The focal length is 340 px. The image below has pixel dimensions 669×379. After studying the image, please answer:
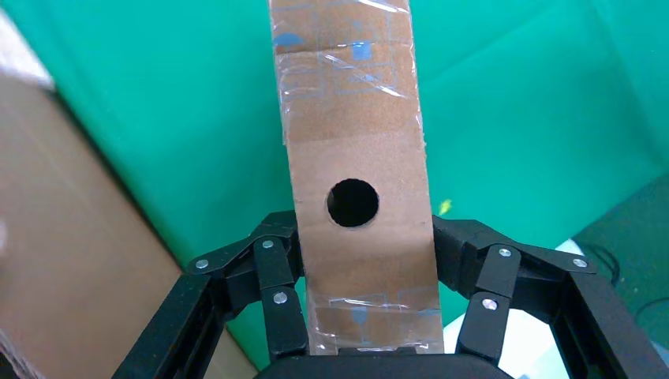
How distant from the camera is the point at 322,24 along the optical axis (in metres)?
0.13
